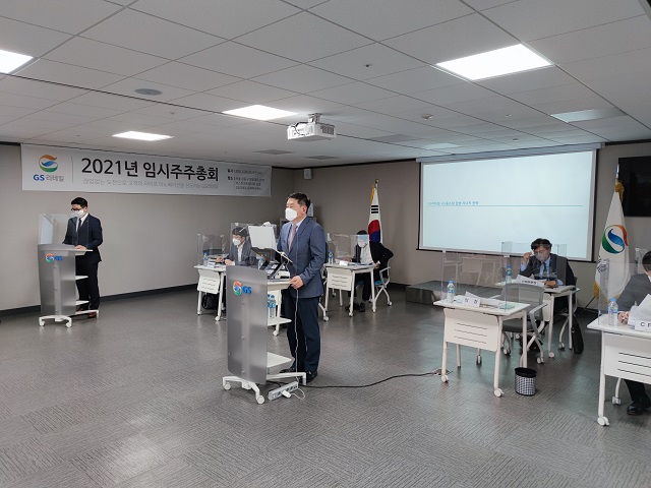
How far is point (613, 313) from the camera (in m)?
3.482
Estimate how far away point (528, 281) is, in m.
5.329
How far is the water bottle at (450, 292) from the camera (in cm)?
436.4
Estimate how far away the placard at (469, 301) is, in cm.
413.7
